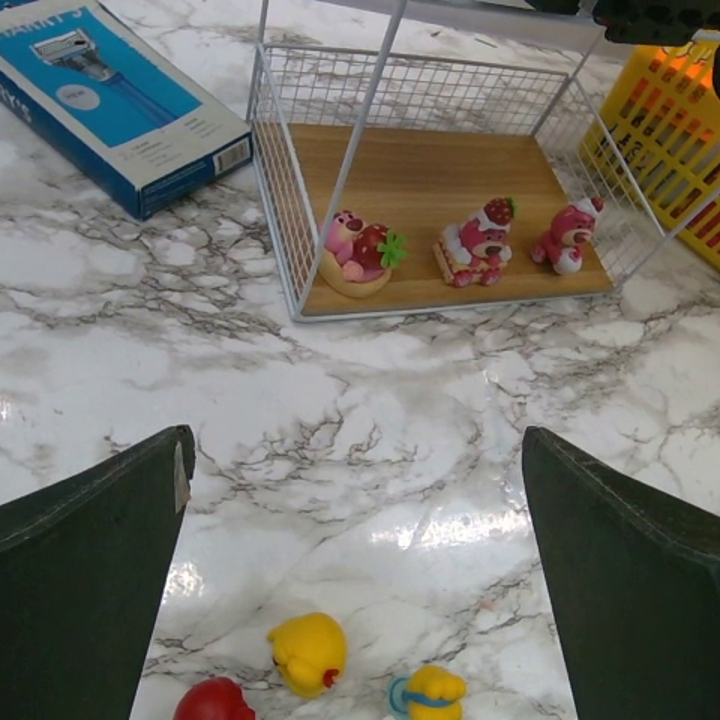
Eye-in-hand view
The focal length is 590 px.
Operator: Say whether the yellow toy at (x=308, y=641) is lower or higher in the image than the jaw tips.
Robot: lower
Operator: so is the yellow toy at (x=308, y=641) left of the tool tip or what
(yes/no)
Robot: yes
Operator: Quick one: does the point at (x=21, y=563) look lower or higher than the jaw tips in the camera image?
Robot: lower
